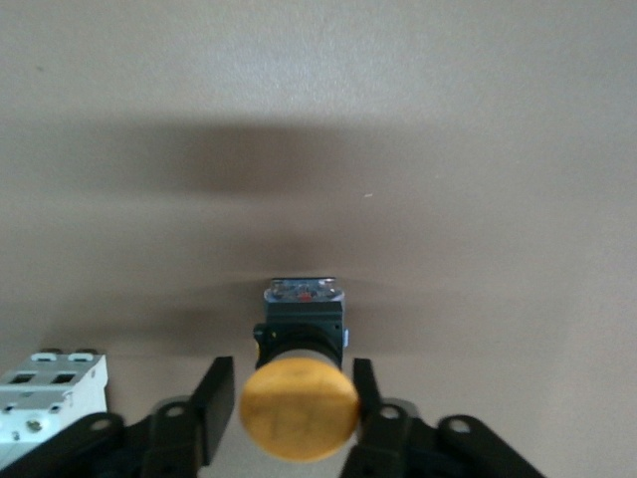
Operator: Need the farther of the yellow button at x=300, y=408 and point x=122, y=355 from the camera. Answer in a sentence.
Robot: Point x=122, y=355 is the farther one.
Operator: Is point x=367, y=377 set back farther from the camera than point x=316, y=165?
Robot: No.
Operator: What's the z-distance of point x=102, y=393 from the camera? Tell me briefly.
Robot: 19.3 centimeters.
